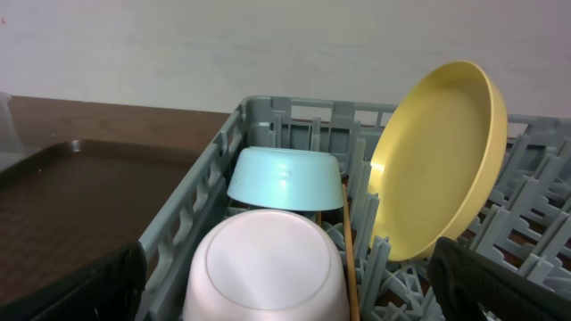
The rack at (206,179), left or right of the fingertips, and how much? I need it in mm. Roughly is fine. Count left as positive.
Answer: 76
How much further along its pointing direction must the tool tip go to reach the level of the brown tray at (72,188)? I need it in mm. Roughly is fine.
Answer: 262
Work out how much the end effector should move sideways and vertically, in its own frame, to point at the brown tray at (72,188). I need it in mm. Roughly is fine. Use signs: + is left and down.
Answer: (286, 126)
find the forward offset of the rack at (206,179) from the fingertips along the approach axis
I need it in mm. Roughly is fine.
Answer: 178
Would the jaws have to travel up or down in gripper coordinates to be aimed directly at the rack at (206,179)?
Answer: down
